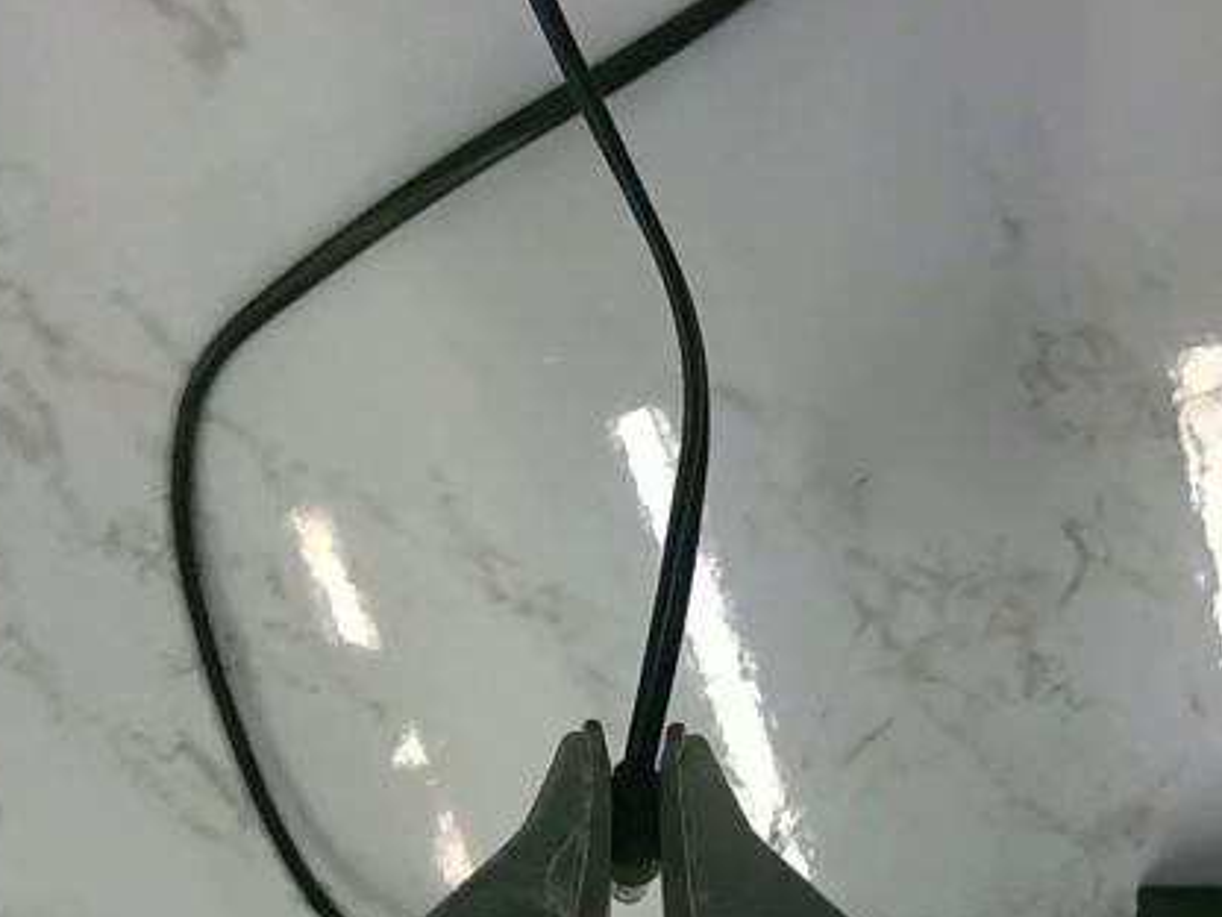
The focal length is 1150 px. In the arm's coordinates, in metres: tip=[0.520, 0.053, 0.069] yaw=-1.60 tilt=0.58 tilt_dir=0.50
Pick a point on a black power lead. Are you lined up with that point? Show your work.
Black power lead: pixel (580, 98)
Going straight down, the gripper lands at: (749, 601)
Error right in the picture ≈ -0.027 m
Error up in the picture ≈ 0.081 m
Picture right, in the arm's axes = (cos(yaw), sin(yaw)) = (cos(-1.60), sin(-1.60)) = (-0.029, -1.000)
Picture up, in the arm's axes = (-sin(yaw), cos(yaw)) = (1.000, -0.029)
Move = error right * picture right + error up * picture up = -0.027 * (-0.029, -1.000) + 0.081 * (1.000, -0.029) = (0.082, 0.025) m
Goal = tip + move = (0.520, 0.053) + (0.082, 0.025) = (0.602, 0.078) m
Length of the move = sqrt(0.082^2 + 0.025^2) = 0.086 m
Lined up (within 0.02 m)? 0.086 >= 0.02, so no
